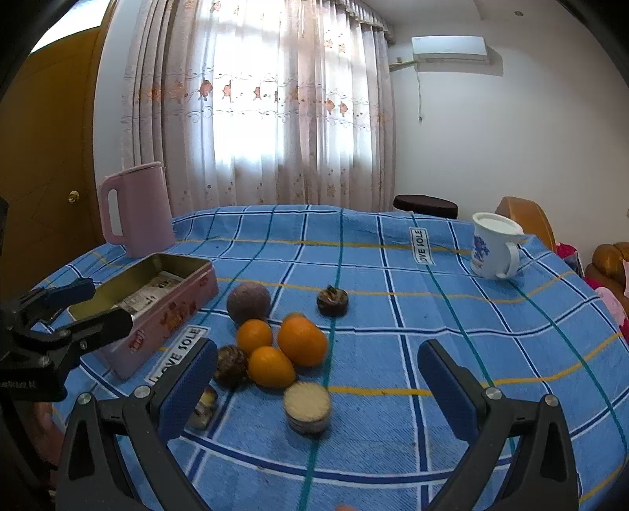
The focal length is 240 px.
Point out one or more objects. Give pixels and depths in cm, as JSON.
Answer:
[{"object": "large purple round fruit", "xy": [249, 304], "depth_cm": 24.2}, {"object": "open pink tin", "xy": [157, 311], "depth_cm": 22.0}, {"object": "pink jug", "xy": [136, 208], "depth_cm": 42.1}]

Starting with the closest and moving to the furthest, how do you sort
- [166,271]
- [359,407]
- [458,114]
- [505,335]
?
[359,407], [505,335], [166,271], [458,114]

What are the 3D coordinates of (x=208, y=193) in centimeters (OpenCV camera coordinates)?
(-56.0, -40.0, 111.7)

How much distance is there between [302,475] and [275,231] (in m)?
0.452

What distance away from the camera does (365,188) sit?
2.133 m

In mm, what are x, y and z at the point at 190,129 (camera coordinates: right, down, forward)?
(-632, -708, 931)

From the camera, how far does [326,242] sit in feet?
1.545

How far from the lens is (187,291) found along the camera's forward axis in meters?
0.266

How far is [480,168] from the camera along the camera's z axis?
1825 mm

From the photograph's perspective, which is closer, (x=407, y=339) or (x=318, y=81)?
(x=407, y=339)

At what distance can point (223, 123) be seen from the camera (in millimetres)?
1046

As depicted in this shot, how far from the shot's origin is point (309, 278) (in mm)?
359

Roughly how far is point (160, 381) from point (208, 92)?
1.349 metres

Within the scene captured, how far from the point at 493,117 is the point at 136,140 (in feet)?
9.133

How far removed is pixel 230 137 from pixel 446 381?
140.9 centimetres

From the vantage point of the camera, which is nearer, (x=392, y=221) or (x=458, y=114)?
(x=392, y=221)

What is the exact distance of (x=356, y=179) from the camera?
209.0 cm

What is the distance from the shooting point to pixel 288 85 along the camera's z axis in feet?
3.913
